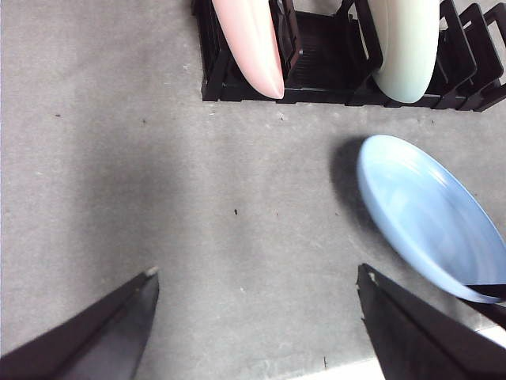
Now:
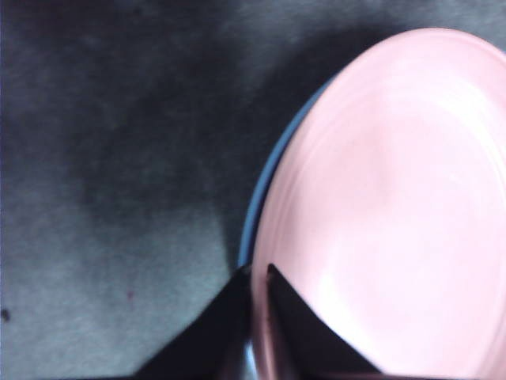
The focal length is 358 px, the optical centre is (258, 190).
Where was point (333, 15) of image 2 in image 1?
[349, 123]
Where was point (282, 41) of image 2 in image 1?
[331, 130]
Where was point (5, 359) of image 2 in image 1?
[234, 229]
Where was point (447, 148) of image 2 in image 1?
[404, 177]
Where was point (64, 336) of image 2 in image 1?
[254, 224]
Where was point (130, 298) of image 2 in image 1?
[277, 215]
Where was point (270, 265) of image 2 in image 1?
on the gripper
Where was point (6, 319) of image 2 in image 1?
[236, 213]
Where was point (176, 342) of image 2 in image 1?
on the gripper
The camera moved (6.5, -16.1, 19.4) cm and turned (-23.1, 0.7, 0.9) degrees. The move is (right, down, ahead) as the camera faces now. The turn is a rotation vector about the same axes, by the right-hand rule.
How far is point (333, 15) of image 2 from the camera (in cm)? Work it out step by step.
Match in image 1: (349, 123)
Lens distortion: small
Corrected for the turn = (349, 123) rotated by (23.1, -0.7, -0.9) degrees = (358, -50)
Shift in y = -50 - 15 = -65 px
Pixels from centre = -50 - 190 = -240 px
Depth = (focal length * move down - pixels from centre * move ahead) / shift = (358 * (-16.1) - (-240) * 19.4) / (-65) = (-5763.8 - (-4656)) / (-65) = -1107.8 / (-65) = 17.0 cm
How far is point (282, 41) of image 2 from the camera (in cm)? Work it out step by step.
Match in image 1: (331, 130)
Lens distortion: small
Corrected for the turn = (331, 130) rotated by (23.1, -0.7, -0.9) degrees = (336, -40)
Shift in y = -40 - 41 = -81 px
Pixels from centre = -40 - 190 = -230 px
Depth = (focal length * move down - pixels from centre * move ahead) / shift = (358 * (-16.1) - (-230) * 19.4) / (-81) = (-5763.8 - (-4462)) / (-81) = -1301.8 / (-81) = 16.1 cm
